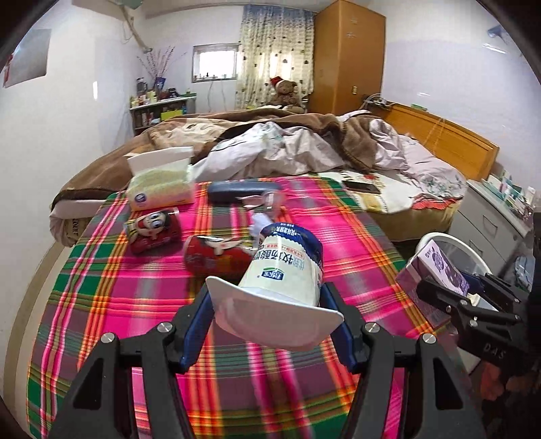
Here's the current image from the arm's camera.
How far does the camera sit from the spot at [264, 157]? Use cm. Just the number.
67.7

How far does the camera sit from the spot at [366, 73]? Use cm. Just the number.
145.6

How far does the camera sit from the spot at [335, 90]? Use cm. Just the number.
158.4

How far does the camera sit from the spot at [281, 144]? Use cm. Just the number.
74.3

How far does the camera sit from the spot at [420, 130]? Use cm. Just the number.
113.6

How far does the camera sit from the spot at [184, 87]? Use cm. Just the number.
197.5

